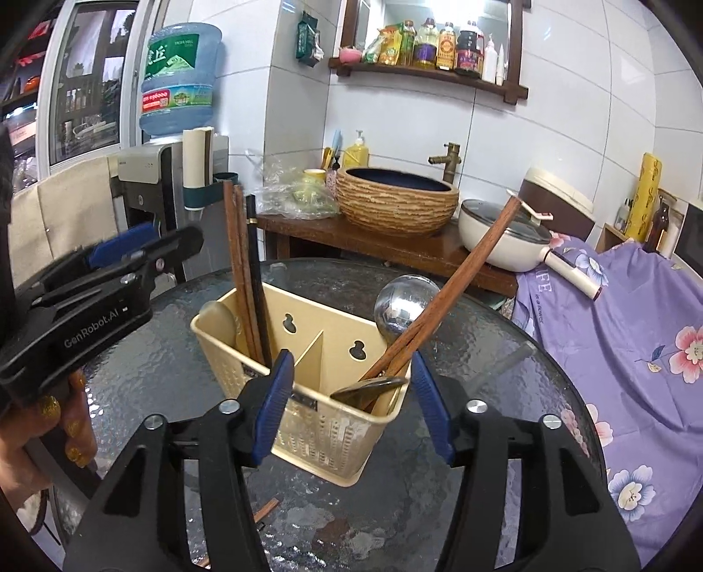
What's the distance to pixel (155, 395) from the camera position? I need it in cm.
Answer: 24.9 cm
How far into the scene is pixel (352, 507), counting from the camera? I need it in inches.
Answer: 7.4 in
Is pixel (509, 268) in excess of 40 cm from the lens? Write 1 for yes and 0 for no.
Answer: 1
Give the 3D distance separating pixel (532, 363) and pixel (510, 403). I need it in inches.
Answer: 4.3 in
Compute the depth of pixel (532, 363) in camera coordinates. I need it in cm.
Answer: 36.4 cm
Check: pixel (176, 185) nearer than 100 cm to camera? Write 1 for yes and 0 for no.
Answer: 1
